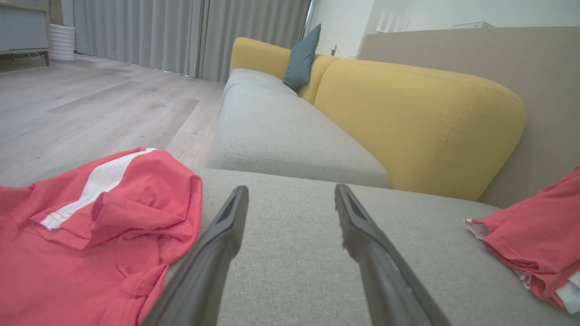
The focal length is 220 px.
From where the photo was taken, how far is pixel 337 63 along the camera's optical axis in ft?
4.612

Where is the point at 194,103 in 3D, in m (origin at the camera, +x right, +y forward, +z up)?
(-0.902, 2.057, 0.659)

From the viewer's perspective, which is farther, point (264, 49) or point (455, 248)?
point (264, 49)

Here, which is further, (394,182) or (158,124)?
(158,124)

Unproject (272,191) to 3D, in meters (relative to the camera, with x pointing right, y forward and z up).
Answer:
(-0.031, 0.368, -0.031)

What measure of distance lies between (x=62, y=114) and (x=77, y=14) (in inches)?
104.52

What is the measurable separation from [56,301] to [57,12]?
349.6 centimetres

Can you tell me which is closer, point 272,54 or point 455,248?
point 455,248

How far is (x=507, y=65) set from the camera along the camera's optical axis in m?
0.741

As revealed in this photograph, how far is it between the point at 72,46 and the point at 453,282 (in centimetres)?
364.8

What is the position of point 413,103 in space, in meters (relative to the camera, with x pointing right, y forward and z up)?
(0.406, 0.722, 0.232)

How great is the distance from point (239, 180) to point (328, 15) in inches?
108.19

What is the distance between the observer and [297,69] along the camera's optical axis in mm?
1771

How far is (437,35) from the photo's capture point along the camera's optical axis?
104.3 centimetres

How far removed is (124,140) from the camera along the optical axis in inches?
44.99

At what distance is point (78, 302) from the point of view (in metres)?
0.154

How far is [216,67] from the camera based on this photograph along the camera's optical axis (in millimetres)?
3291

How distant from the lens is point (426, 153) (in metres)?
0.660

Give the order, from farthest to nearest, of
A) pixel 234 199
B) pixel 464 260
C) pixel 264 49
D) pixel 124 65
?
pixel 124 65 → pixel 264 49 → pixel 464 260 → pixel 234 199

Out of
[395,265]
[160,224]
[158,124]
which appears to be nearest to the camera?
[395,265]

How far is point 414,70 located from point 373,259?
0.946 metres

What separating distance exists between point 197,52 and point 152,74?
0.758 metres

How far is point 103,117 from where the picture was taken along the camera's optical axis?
1.315 metres
